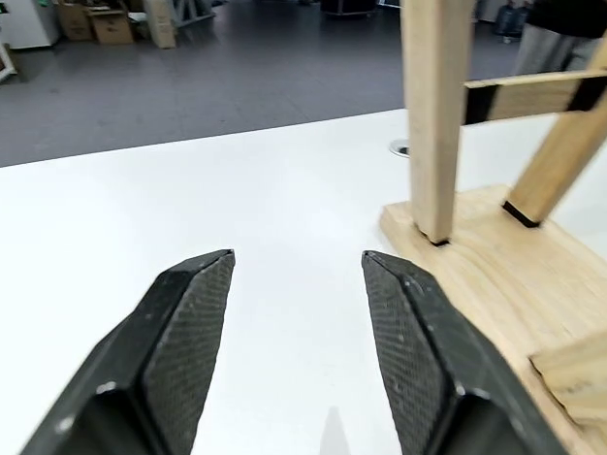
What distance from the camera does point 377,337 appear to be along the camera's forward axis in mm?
85

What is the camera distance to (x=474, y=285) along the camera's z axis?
9.12 inches

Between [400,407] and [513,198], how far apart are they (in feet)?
1.001

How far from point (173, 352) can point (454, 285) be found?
0.745ft

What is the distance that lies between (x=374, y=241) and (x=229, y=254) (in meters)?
0.228

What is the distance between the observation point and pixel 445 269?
244 millimetres

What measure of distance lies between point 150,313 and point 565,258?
12.92 inches

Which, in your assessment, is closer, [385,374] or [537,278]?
[385,374]

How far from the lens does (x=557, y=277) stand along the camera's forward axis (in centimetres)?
24.0

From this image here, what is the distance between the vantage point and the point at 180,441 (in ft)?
0.208

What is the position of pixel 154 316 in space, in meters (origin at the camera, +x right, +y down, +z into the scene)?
(-0.031, 0.019, 0.060)

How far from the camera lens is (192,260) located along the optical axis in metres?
0.081

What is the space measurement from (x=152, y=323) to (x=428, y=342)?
2.18 inches

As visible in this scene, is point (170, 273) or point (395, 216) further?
point (395, 216)

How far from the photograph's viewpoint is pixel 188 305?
6.6 centimetres

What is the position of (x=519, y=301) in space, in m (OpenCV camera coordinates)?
(0.164, 0.056, 0.221)

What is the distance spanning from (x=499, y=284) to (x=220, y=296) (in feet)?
0.770

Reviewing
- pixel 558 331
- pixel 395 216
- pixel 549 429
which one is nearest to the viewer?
pixel 549 429

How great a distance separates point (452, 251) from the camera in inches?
10.24

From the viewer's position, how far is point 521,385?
0.057 meters

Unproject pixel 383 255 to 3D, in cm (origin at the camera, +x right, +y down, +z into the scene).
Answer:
(2.5, 0.9, 8.9)

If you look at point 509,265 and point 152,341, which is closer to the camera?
point 152,341

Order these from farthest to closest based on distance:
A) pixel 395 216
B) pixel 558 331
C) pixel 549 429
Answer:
pixel 395 216
pixel 558 331
pixel 549 429
